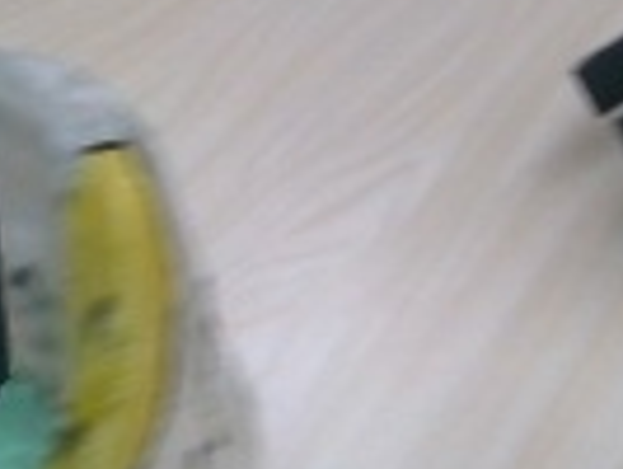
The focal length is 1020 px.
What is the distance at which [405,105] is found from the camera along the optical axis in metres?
0.475

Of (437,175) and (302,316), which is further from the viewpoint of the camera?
(437,175)

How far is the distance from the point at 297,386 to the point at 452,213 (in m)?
0.106

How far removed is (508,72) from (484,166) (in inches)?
2.96

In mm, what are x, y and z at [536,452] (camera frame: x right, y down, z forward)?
(72, 69, 328)

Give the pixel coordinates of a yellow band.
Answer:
(110, 344)

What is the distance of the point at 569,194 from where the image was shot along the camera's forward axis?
0.420 m

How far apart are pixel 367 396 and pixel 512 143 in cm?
15.3

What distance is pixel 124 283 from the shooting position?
0.160m

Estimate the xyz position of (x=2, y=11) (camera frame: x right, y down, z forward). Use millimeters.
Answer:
(-169, -123, 561)

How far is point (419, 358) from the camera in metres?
0.361

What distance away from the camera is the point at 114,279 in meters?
0.160

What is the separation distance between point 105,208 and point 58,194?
0.017m

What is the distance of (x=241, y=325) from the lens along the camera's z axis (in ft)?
1.240

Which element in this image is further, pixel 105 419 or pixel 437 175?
pixel 437 175

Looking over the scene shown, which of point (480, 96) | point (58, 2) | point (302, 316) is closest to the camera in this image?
point (302, 316)

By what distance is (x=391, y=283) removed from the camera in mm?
389

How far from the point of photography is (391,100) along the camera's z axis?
0.478 metres
